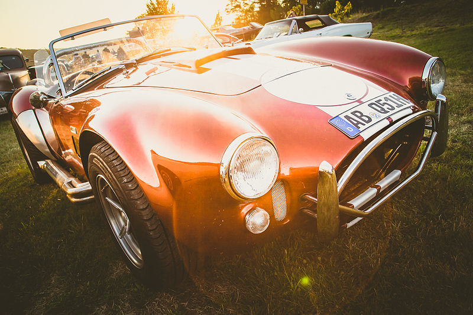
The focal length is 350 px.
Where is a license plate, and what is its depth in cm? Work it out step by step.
Position in the image: (369, 113)
Edges: (336, 127), (405, 98)
Size in pixels = √((405 - 336)² + (127 - 98)²) = 75 px
Physical size ≈ 36.4 cm
Depth = focal length × physical size / size in pixels = 350 × 36.4 / 75 = 169.9 cm
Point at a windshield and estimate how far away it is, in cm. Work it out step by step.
Position in the image: (118, 47)
Edges: (36, 70), (203, 26)
Size in pixels = √((203 - 36)² + (70 - 26)²) = 173 px
Physical size ≈ 129.1 cm
Depth = focal length × physical size / size in pixels = 350 × 129.1 / 173 = 261.2 cm
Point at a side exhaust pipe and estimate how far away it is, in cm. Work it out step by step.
Position in the image: (68, 182)
Edges: (39, 161), (91, 201)
Size in pixels = √((91 - 39)² + (201 - 161)²) = 66 px
Physical size ≈ 42.5 cm
Depth = focal length × physical size / size in pixels = 350 × 42.5 / 66 = 225.4 cm
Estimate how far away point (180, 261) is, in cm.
153.9
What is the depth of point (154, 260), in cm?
152.7
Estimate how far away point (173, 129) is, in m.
1.444
